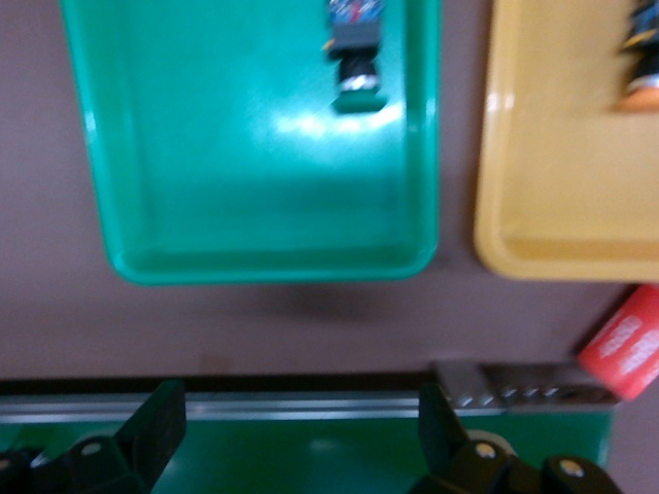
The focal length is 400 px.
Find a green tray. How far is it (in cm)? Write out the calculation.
Pixel: (234, 179)
Endpoints: (88, 142), (437, 142)
Apparent size = 437 - 88 = 349 px
Physical size: about 24.8 cm
Depth = focal length * physical size / apparent size = 400 * 24.8 / 349 = 28.4 cm
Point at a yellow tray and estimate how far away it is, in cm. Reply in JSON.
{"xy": [568, 208], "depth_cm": 30.3}
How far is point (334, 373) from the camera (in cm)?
34.6
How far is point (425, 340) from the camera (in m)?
0.334
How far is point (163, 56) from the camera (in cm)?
29.0
